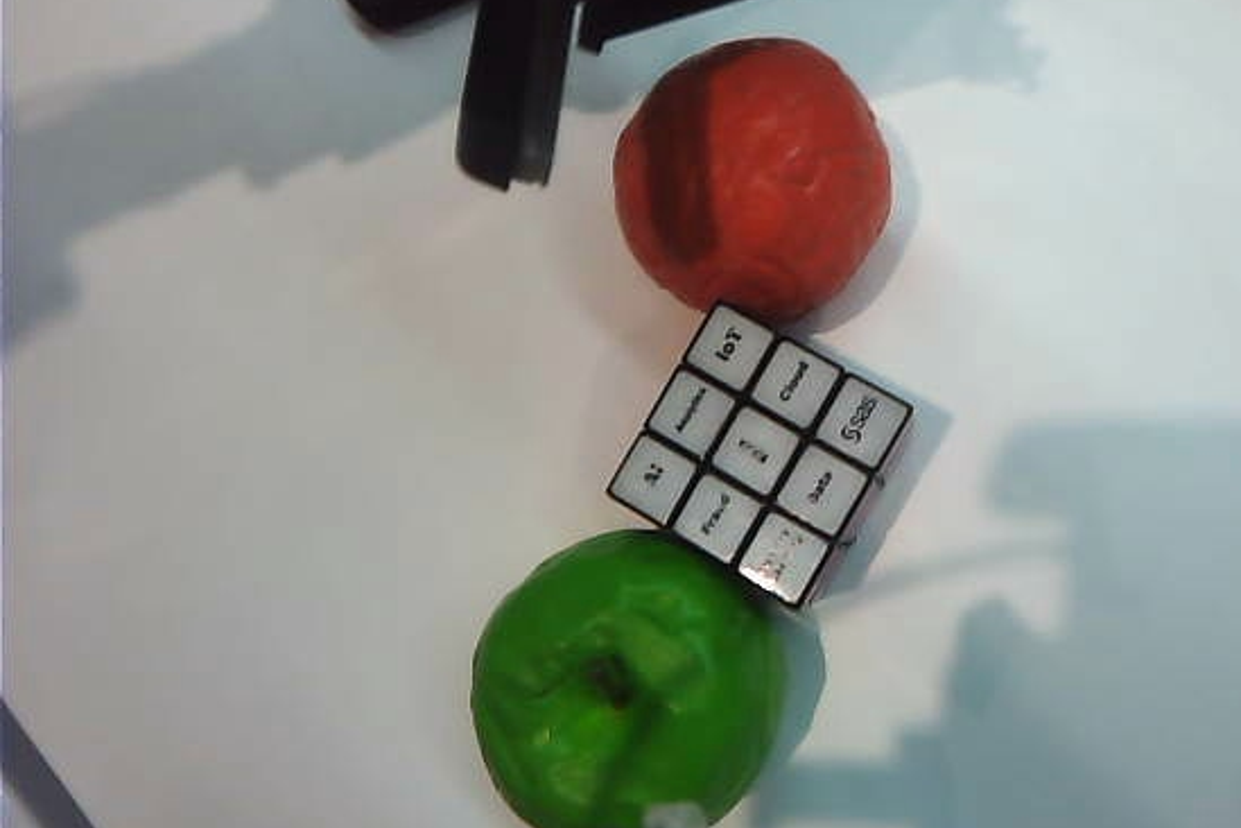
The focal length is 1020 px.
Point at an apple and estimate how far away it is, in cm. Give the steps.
Position in the image: (629, 688)
Edge pixels: (512, 809), (739, 582)
Span in the image = √((739 − 512)² + (809 − 582)²) = 321 px
Actual span ≈ 7.7 cm
Distance from the camera = focal length × actual span / span in the image = 1020 × 7.7 / 321 = 24.5 cm
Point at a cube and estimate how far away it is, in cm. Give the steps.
Position in the image: (762, 453)
Edge pixels: (662, 395), (866, 513)
Span in the image = √((866 − 662)² + (513 − 395)²) = 236 px
Actual span ≈ 5.8 cm
Distance from the camera = focal length × actual span / span in the image = 1020 × 5.8 / 236 = 25.1 cm
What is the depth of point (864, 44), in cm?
31.6
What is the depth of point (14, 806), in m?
0.340
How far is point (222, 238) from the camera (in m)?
0.345
